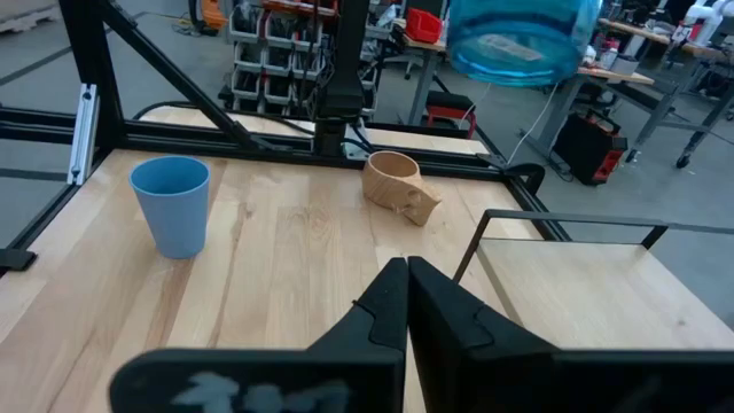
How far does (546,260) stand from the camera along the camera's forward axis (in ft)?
1.117

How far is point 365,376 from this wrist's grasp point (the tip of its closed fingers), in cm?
7.5

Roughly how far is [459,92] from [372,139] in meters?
3.488

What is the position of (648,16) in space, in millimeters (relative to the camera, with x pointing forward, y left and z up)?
(3433, -2620, 1792)

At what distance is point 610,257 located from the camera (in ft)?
1.194

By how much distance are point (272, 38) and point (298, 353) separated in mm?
2254

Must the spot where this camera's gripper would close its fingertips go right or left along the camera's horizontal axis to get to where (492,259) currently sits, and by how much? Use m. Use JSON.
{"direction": "right", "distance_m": 0.100}

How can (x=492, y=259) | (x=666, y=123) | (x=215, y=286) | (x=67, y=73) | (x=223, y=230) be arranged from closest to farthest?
(x=492, y=259)
(x=215, y=286)
(x=223, y=230)
(x=67, y=73)
(x=666, y=123)

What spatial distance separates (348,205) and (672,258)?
254.2 centimetres

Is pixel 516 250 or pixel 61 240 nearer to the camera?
pixel 516 250

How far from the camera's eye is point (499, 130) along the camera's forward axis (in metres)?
3.396

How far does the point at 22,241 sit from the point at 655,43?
4461 mm

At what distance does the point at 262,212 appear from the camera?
55.2 centimetres

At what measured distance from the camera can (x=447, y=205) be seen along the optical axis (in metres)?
0.655

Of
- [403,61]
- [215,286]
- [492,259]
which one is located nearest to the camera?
[492,259]

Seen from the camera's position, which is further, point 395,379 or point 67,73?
point 67,73

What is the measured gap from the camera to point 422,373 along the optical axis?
8.4 cm

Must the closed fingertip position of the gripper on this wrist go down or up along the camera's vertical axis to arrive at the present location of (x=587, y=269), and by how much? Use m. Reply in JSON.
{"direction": "down", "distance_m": 0.038}

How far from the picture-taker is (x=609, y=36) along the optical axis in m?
3.508

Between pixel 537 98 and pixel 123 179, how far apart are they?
4.731 m

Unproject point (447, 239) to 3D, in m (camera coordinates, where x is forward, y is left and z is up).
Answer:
(0.580, -0.124, -0.049)

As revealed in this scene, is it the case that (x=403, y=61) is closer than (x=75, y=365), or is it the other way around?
(x=75, y=365)

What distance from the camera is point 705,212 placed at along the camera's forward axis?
2780 mm

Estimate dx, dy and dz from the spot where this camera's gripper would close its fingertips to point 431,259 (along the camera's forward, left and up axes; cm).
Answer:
(42.5, -8.0, -5.6)

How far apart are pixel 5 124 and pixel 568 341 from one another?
82.5 cm

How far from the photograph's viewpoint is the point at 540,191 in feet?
8.520

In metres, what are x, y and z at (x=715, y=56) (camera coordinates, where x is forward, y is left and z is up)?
(2.765, -2.605, 1.137)
